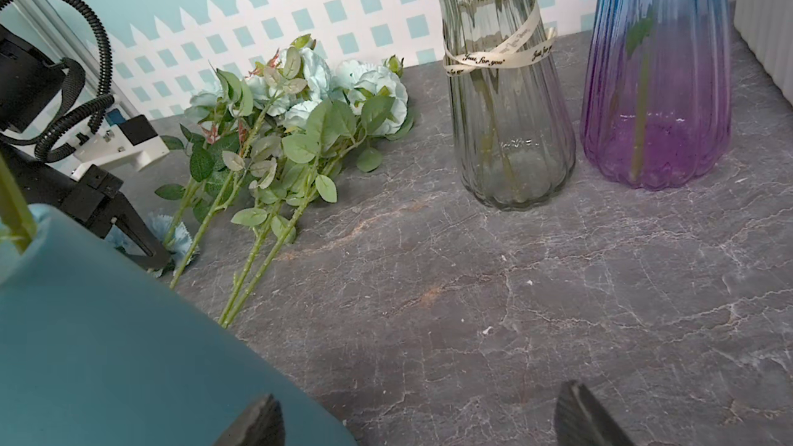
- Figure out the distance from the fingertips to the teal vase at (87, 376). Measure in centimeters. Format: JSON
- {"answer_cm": 9.7}
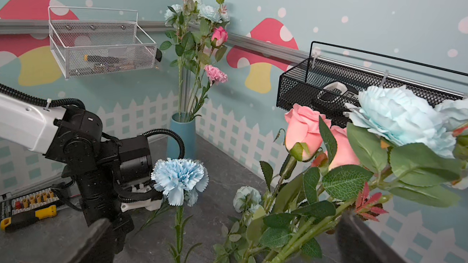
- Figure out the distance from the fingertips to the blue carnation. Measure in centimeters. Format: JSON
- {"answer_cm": 20.0}
